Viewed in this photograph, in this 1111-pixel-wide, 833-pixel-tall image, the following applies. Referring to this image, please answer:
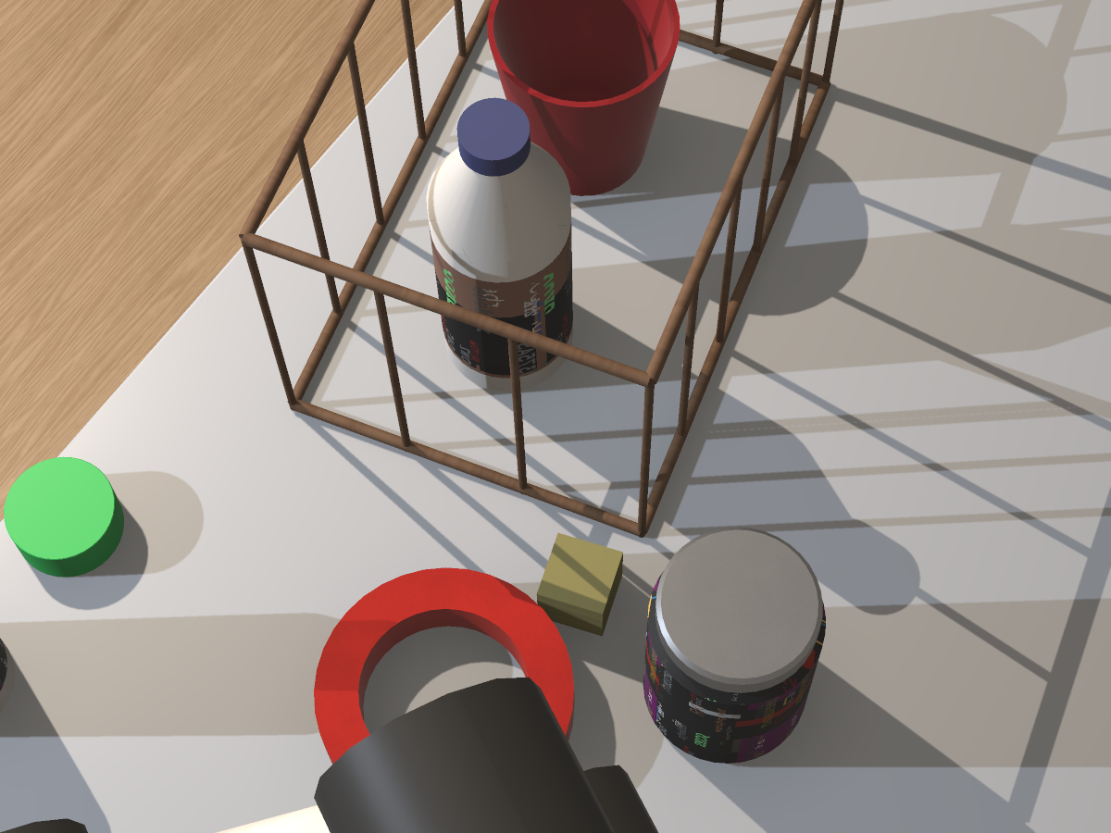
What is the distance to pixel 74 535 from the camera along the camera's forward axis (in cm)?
103.2

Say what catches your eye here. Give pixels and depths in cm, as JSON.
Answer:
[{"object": "block", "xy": [580, 583], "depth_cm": 101.1}, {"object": "cup", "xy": [586, 69], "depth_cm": 113.6}]

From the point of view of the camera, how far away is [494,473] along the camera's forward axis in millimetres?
1060

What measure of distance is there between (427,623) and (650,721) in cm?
11.1

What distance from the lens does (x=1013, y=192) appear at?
1126mm

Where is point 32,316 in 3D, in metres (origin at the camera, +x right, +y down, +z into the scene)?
(-0.448, -0.086, 1.927)

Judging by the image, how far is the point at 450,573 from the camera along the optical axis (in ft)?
3.351

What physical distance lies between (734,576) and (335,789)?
295 mm

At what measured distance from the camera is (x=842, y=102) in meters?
1.149

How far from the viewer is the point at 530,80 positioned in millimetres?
1122

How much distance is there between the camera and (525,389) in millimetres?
1085

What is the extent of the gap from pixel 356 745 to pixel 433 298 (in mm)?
292

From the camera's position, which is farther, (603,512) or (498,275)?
(603,512)

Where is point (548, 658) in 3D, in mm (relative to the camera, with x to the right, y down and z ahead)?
(-3, 108, 1004)

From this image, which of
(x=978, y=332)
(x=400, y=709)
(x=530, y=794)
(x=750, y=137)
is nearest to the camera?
(x=530, y=794)

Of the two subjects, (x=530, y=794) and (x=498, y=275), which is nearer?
(x=530, y=794)

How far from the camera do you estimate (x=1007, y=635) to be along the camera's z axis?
1.031 m

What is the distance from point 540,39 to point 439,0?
3.193ft
